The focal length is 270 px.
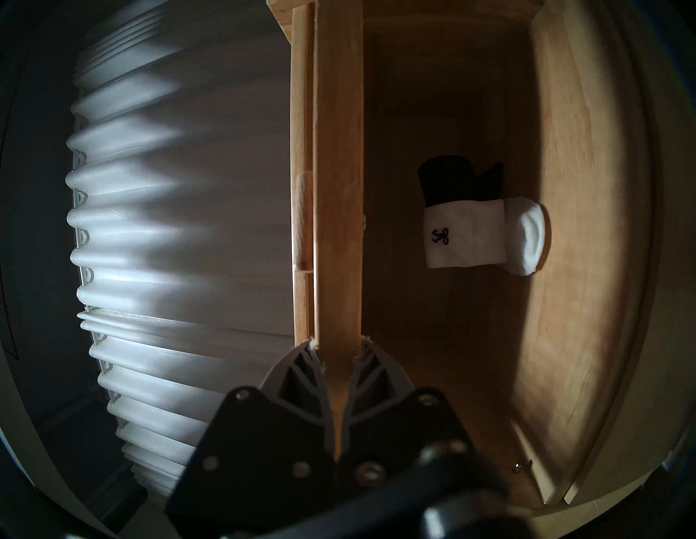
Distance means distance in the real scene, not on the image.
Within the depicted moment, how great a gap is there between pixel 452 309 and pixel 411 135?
0.994 feet

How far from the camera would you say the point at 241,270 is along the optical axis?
114.3 centimetres

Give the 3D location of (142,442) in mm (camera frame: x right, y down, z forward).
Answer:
(-1384, 1199, 1489)

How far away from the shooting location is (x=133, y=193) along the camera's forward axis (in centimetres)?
119.0

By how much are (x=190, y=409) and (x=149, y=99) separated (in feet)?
5.30

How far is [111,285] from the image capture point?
4.233ft

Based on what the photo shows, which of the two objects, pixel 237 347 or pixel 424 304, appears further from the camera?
pixel 237 347

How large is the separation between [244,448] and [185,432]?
183.4 centimetres

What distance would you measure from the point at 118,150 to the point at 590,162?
5.837 feet

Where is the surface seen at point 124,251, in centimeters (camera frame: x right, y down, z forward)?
(-115.1, -8.8, 124.1)

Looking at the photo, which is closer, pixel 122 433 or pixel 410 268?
pixel 410 268

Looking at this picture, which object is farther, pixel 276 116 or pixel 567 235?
pixel 276 116

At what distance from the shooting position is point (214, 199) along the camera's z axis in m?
1.12

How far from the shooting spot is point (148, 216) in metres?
1.20

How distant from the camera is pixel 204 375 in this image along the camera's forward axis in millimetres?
1243

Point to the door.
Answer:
(335, 188)

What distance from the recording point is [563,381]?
160 millimetres

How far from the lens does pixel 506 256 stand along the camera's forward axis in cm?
25.1
